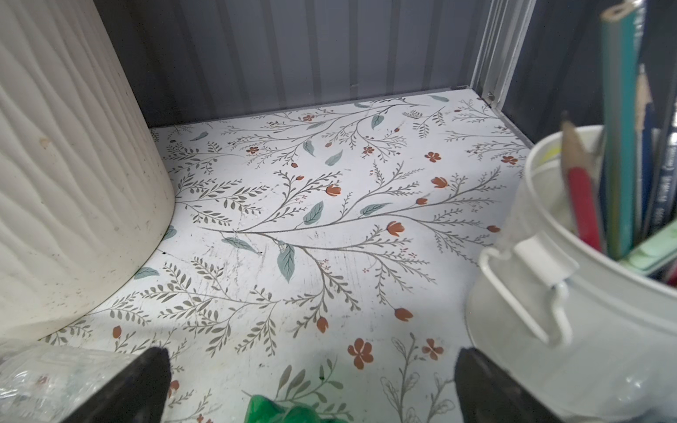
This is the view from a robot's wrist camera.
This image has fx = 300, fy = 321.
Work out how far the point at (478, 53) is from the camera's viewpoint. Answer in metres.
0.443 m

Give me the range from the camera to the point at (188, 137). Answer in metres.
0.386 m

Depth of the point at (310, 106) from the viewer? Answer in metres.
0.427 m

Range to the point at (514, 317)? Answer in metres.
0.151 m

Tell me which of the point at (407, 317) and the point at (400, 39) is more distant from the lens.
the point at (400, 39)

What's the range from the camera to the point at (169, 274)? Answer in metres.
0.243 m

